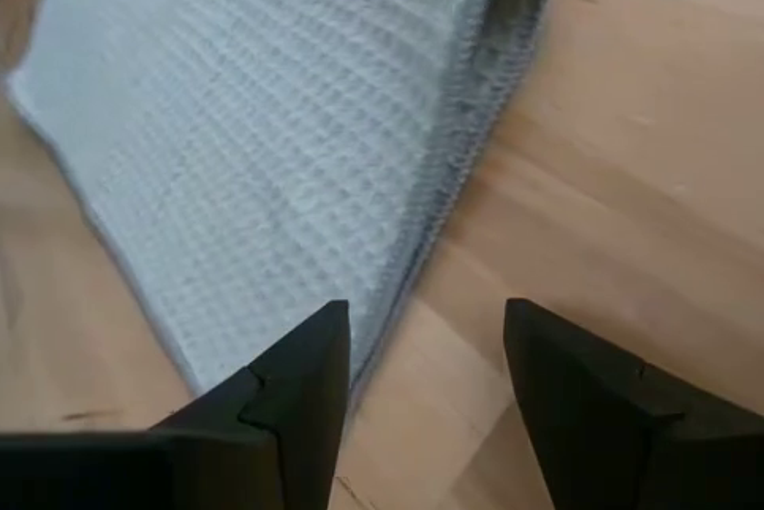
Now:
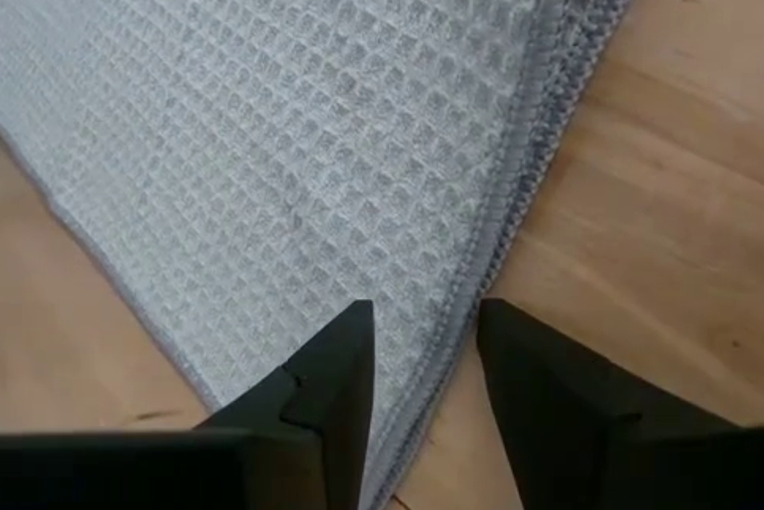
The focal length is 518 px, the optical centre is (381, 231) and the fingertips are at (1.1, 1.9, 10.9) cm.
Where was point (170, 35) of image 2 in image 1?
[201, 76]
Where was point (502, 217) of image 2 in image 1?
[420, 221]
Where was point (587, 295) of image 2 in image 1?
[483, 289]
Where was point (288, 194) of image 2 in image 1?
[273, 203]
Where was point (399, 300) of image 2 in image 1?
[346, 290]
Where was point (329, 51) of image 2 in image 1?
[317, 93]
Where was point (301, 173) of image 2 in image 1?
[285, 187]
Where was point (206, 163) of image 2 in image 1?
[215, 178]
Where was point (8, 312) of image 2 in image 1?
[33, 305]
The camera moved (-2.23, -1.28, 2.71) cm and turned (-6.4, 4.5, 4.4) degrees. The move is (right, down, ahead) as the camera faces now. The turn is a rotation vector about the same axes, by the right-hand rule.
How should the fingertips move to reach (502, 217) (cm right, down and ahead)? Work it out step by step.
In image 1: (420, 221)
Lens distortion: small
Corrected for the turn = (420, 221) rotated by (6.4, -4.5, -4.4) degrees = (376, 161)
Parallax in x = 376 − 502 = -126 px
Pixels from centre = 376 − 381 = -5 px
Depth = (focal length × move right − pixels from centre × move ahead) ÷ parallax = (518 × (-2.23) − (-5) × 2.71) ÷ (-126) = (-1155.14 − (-13.55)) ÷ (-126) = -1141.59 ÷ (-126) = 9.1 cm
Right of the camera = (x − centre x) × depth ÷ focal length = (502 − 381) × 9.1 ÷ 518 = 2.1 cm
Down from the camera = (y − centre y) × depth ÷ focal length = (217 − 231) × 9.1 ÷ 518 = -0.2 cm
Offset = (right, down, depth) − fingertips = (2.1, -0.2, 9.1) − (1.1, 1.9, 10.9) = (1.0, -2.1, -1.8) cm
Would the fingertips close on that exact spot? no
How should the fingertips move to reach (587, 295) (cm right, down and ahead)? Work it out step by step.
In image 1: (483, 289)
Lens distortion: small
Corrected for the turn = (483, 289) rotated by (6.4, -4.5, -4.4) degrees = (443, 224)
Parallax in x = 443 − 587 = -144 px
Pixels from centre = 443 − 381 = 62 px
Depth = (focal length × move right − pixels from centre × move ahead) ÷ parallax = (518 × (-2.23) − 62 × 2.71) ÷ (-144) = (-1155.14 − 168.02) ÷ (-144) = -1323.16 ÷ (-144) = 9.2 cm
Right of the camera = (x − centre x) × depth ÷ focal length = (587 − 381) × 9.2 ÷ 518 = 3.7 cm
Down from the camera = (y − centre y) × depth ÷ focal length = (295 − 231) × 9.2 ÷ 518 = 1.1 cm
Offset = (right, down, depth) − fingertips = (3.7, 1.1, 9.2) − (1.1, 1.9, 10.9) = (2.6, -0.8, -1.7) cm
Would the fingertips close on that exact spot? maybe
